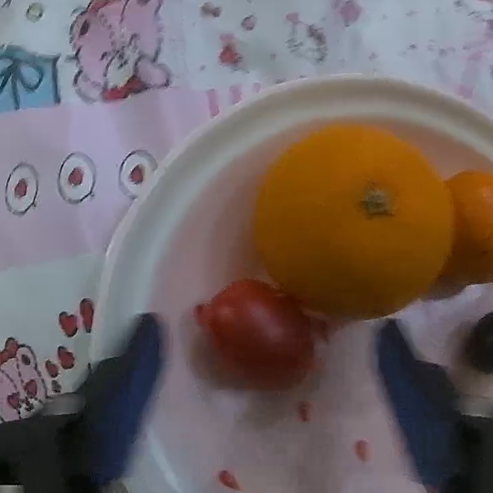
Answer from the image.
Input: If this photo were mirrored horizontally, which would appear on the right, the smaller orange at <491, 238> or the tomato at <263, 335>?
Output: the tomato
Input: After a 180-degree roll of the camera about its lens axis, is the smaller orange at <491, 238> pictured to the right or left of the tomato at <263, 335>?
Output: left
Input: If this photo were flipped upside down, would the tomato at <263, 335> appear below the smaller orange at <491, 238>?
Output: no
